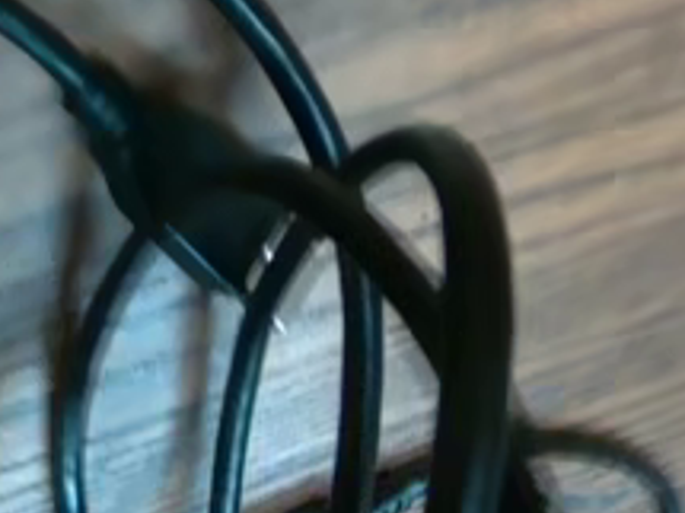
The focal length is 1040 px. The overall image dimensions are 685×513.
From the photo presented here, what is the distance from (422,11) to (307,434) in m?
0.074

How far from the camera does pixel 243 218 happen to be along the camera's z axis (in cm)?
14.2

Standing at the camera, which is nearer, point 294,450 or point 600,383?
point 294,450

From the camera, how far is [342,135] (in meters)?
0.139

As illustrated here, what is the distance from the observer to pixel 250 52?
137 millimetres

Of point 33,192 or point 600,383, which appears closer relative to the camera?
point 33,192

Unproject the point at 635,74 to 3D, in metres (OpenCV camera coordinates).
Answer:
(0.045, -0.028, 0.166)

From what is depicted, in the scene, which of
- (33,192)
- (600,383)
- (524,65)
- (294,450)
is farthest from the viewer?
(600,383)

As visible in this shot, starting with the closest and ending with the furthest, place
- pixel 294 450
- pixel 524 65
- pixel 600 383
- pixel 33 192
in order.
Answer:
1. pixel 33 192
2. pixel 524 65
3. pixel 294 450
4. pixel 600 383

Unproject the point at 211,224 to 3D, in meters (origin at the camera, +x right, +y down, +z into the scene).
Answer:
(-0.018, -0.004, 0.141)

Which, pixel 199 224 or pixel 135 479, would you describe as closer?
pixel 199 224

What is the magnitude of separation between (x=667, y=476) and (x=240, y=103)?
13.1 cm

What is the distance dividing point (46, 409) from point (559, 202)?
88mm

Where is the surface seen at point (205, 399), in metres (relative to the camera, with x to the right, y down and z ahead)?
(-0.022, 0.023, 0.165)

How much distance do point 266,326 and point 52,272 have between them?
3.1 centimetres

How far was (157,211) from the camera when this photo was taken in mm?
137

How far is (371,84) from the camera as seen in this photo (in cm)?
14.8

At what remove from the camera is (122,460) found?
164mm

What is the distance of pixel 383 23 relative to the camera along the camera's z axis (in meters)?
0.143

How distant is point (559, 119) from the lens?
6.47 inches

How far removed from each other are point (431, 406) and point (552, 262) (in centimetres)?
3.3

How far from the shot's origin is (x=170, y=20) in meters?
0.131
